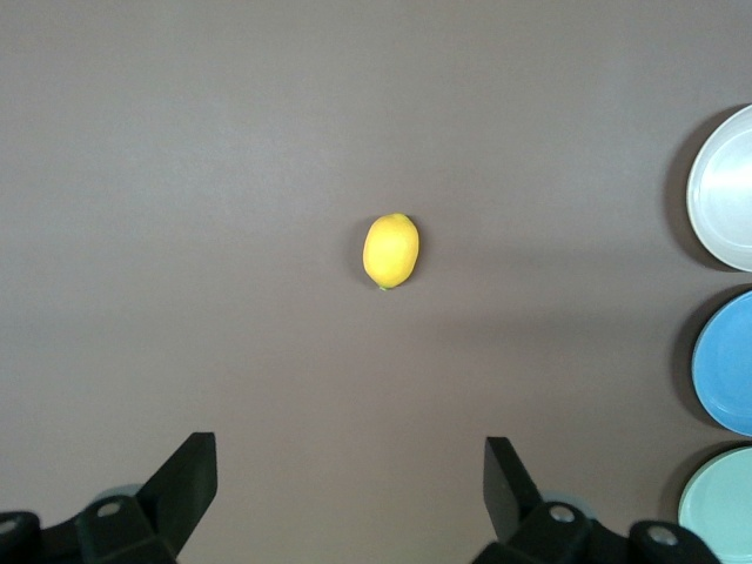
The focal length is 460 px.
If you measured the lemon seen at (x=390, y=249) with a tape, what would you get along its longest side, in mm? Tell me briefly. The longest visible dimension of the lemon seen at (x=390, y=249) is 86 mm.
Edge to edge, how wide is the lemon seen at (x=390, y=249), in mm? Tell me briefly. Width-wise, the lemon seen at (x=390, y=249) comes in at 60 mm.
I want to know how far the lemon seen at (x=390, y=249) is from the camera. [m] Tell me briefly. The lemon seen at (x=390, y=249) is at a depth of 0.506 m.
